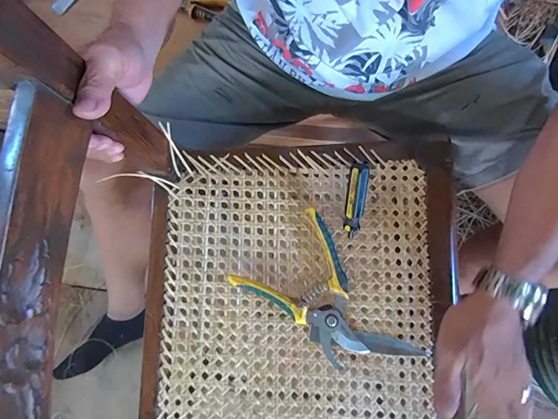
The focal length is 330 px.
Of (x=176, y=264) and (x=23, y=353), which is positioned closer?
(x=23, y=353)

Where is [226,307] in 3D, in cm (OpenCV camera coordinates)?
(-6.8, 12.5, 41.7)

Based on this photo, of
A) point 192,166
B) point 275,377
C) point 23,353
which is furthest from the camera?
point 192,166

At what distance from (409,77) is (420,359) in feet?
1.161

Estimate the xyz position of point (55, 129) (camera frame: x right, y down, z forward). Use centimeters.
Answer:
(-17.0, -6.1, 24.8)

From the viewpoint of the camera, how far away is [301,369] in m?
0.403

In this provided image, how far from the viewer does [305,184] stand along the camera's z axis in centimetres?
43.8

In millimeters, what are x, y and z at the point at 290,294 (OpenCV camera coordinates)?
(14, 108, 415)

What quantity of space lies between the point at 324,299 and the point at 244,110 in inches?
11.83

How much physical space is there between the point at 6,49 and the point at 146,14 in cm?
15.8

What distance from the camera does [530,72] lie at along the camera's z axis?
16.62 inches

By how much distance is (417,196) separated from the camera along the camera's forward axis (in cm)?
43.1

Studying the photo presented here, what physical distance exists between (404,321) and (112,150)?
15.22 inches

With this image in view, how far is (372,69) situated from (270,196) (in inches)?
7.75

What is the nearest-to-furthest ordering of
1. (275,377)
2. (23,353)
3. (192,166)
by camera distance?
1. (23,353)
2. (275,377)
3. (192,166)

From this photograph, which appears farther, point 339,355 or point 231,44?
point 231,44

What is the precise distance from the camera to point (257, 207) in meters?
0.435

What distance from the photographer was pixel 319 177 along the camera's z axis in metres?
0.439

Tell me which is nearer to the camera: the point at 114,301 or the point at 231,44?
the point at 231,44

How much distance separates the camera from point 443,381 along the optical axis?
332 mm

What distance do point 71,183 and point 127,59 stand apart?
11.7cm

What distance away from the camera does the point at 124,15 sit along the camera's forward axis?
1.036 ft

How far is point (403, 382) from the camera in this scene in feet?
1.301
